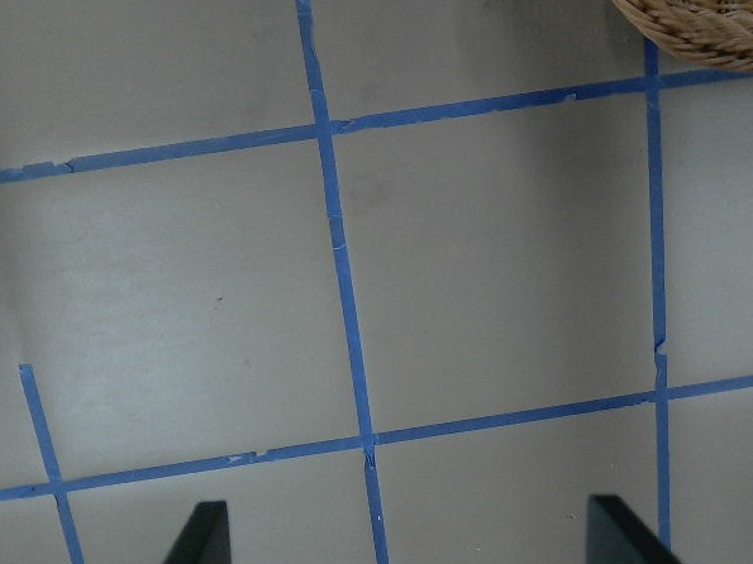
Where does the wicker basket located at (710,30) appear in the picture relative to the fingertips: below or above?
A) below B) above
B
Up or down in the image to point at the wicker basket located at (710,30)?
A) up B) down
A
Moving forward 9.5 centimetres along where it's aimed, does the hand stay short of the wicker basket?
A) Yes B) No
A
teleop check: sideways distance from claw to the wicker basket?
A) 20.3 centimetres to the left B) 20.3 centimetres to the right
B
